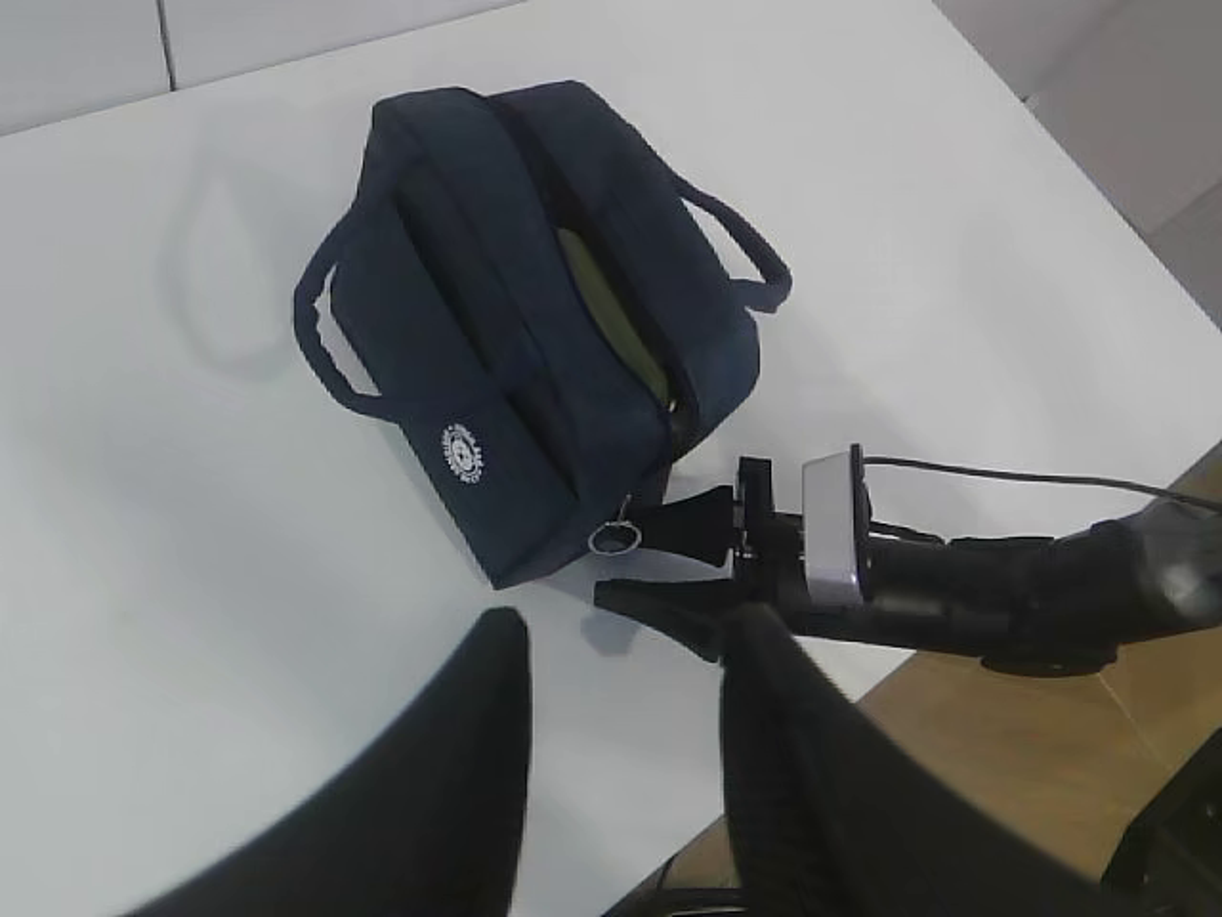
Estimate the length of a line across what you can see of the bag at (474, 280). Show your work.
Physical size: about 21.4 cm
Edge pixels: (360, 183), (680, 454)
Size in the image = sqrt((680 - 360)^2 + (454 - 183)^2) = 419 px
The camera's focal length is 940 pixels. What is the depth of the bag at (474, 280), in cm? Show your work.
Depth = focal length * physical size / size in the image = 940 * 21.4 / 419 = 48.0 cm
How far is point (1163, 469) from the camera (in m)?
0.770
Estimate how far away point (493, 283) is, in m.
0.448
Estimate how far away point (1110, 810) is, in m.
1.508
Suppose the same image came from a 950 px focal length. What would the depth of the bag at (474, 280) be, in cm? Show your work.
Depth = focal length * physical size / size in the image = 950 * 21.4 / 419 = 48.5 cm
